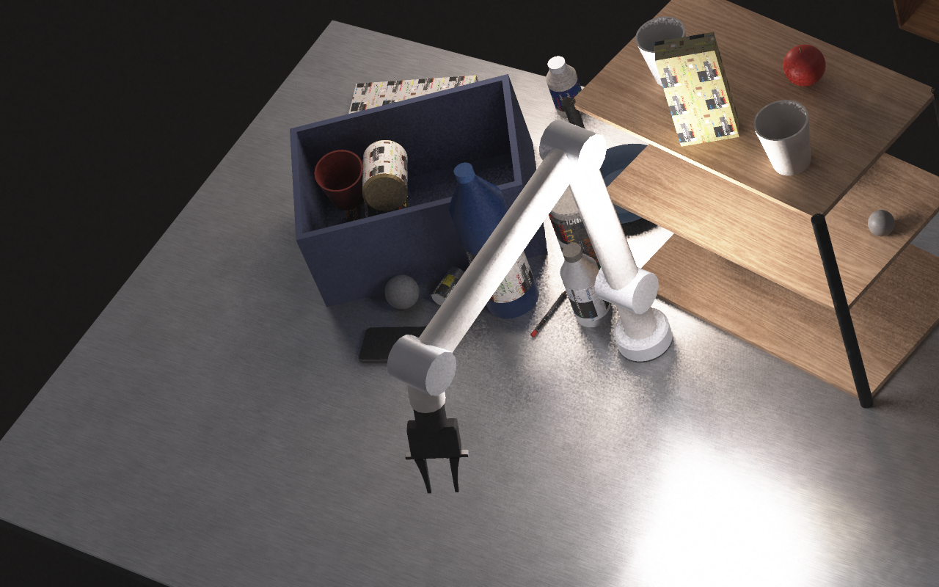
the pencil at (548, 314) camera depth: 4.92 m
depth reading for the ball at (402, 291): 4.98 m
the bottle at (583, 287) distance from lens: 4.81 m
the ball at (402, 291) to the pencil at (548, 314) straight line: 0.25 m
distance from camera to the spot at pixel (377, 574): 4.67 m
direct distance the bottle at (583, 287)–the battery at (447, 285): 0.28 m
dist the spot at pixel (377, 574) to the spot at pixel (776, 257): 0.78 m
